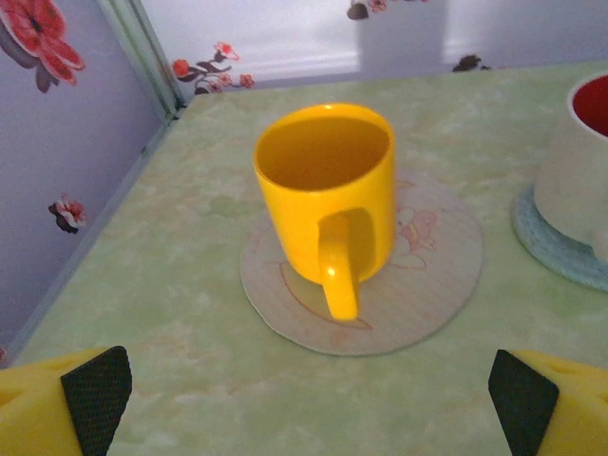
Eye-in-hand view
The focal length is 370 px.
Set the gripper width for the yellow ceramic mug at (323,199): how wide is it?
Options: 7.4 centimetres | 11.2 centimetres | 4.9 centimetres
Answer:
7.4 centimetres
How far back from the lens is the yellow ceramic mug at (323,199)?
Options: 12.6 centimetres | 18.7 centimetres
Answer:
18.7 centimetres
